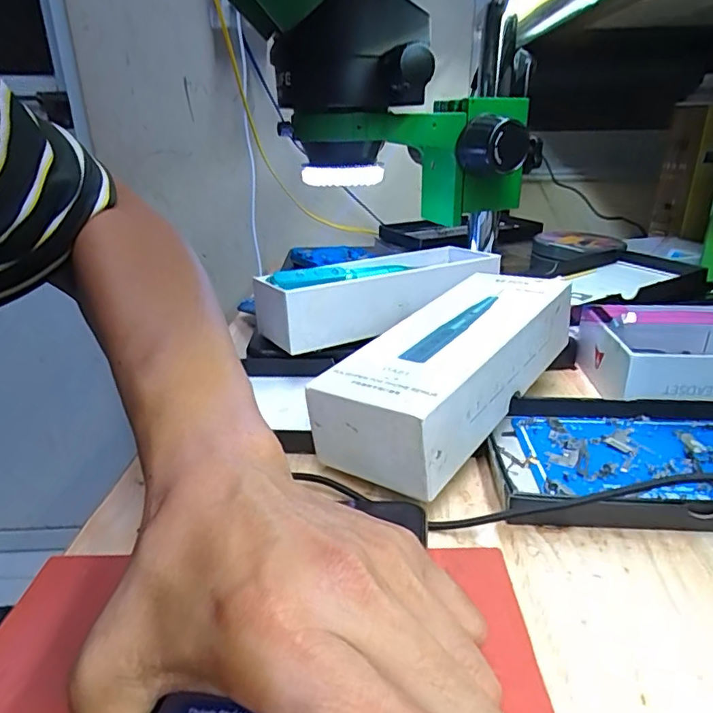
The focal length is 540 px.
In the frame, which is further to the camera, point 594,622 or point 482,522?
point 482,522

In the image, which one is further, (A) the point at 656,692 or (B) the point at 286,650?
(A) the point at 656,692

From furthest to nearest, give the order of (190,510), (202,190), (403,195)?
1. (202,190)
2. (403,195)
3. (190,510)

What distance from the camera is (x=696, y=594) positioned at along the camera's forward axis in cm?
21.9

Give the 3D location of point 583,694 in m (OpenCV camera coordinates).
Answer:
(0.076, 0.113, 0.179)

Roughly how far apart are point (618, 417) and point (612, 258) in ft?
0.921

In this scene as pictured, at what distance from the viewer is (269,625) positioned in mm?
122

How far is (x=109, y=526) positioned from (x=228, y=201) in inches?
26.05

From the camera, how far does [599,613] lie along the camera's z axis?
0.210m

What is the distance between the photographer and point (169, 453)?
0.195 metres

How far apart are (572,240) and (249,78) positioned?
52.4 cm

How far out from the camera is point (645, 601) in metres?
0.214

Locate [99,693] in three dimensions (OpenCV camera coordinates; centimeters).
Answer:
(-6.6, 8.7, 13.8)

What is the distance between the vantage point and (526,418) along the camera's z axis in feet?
1.099

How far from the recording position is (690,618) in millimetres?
208

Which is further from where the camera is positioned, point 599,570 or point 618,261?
point 618,261

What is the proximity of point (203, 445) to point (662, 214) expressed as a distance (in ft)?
2.258

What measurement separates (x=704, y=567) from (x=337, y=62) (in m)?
0.397

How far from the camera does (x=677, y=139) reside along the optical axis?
2.199 ft

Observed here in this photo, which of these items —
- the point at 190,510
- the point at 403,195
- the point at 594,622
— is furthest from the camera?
the point at 403,195

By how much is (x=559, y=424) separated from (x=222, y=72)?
0.718 m

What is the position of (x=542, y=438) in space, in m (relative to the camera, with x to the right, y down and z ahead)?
(0.109, 0.048, 0.314)

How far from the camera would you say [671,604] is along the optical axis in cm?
21.4
